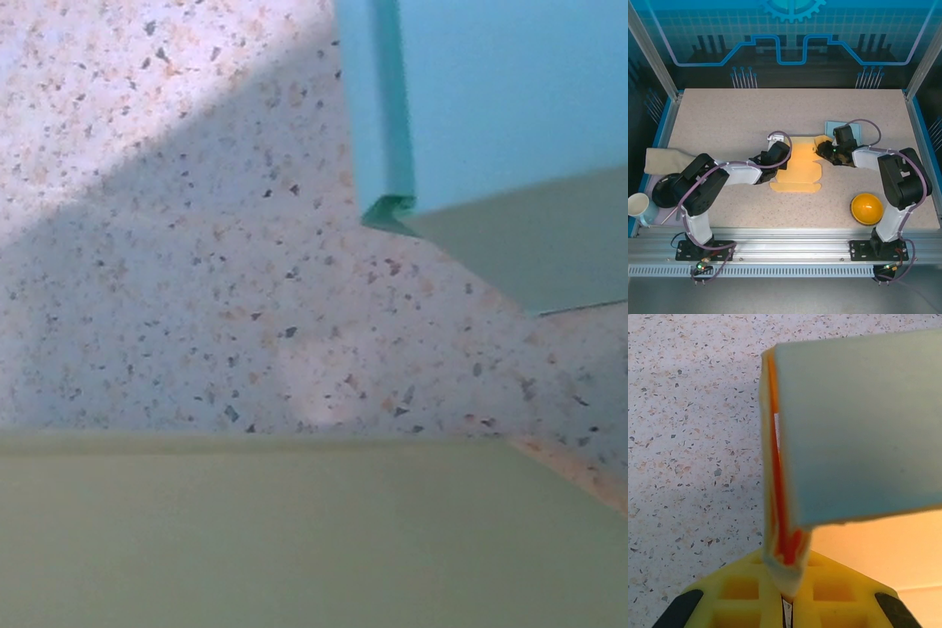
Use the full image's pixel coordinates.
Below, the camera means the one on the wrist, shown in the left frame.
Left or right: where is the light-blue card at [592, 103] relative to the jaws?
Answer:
right
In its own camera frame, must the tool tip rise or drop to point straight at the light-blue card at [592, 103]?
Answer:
up
